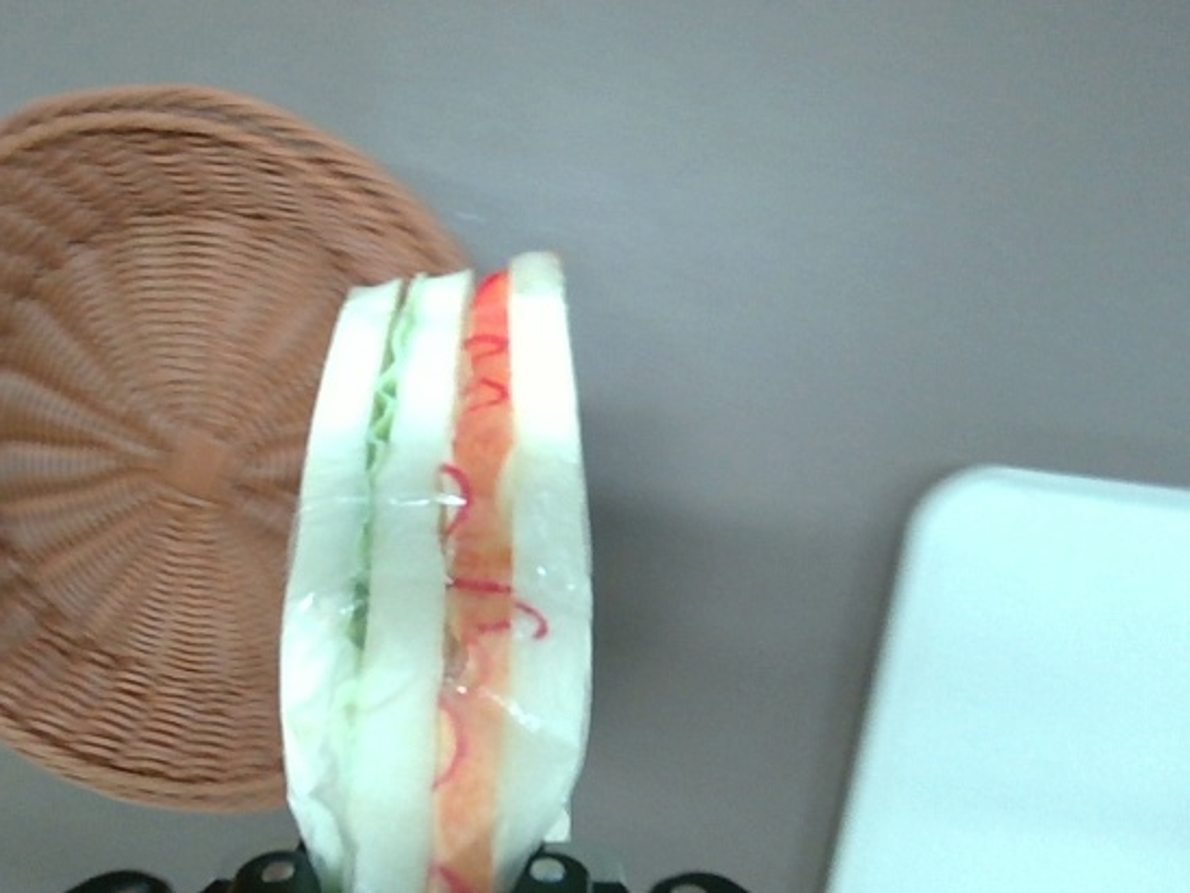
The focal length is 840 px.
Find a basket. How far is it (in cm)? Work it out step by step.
Position in the image: (87, 331)
Opposite edges: (2, 739), (222, 93)
Apparent size = √((222 - 2)² + (739 - 93)²) = 682 px
Actual size ≈ 28.4 cm
Distance = focal length · actual size / apparent size = 840 · 28.4 / 682 = 35.0 cm
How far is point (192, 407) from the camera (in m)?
0.371
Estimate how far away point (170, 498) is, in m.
0.382
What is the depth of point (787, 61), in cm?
33.8
